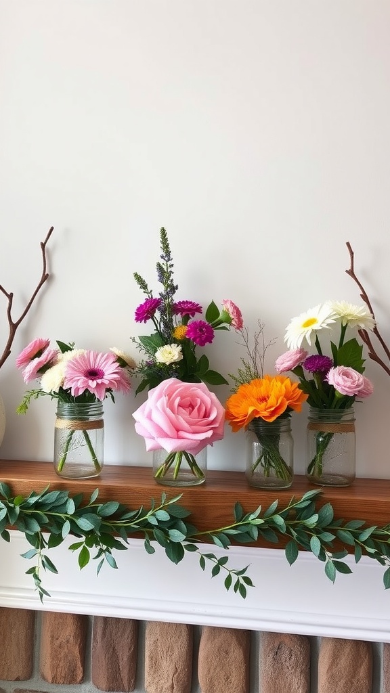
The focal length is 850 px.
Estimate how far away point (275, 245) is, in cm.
151.6
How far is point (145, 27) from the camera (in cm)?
156.6
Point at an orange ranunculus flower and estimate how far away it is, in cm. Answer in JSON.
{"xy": [263, 400], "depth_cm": 137.8}
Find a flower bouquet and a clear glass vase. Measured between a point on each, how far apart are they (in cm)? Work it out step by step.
Flower bouquet: at (330, 384), depth ≈ 138.8 cm
Clear glass vase: at (331, 446), depth ≈ 141.4 cm
Offset across the image ≈ 10.5 cm
Depth offset = 141.4 - 138.8 = 2.6 cm
Total distance = √(offset across the image² + depth offset²) = √(10.5² + 2.6²) = 10.8 cm
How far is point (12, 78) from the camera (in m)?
1.616
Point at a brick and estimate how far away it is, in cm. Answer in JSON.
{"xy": [63, 647], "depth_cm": 152.4}
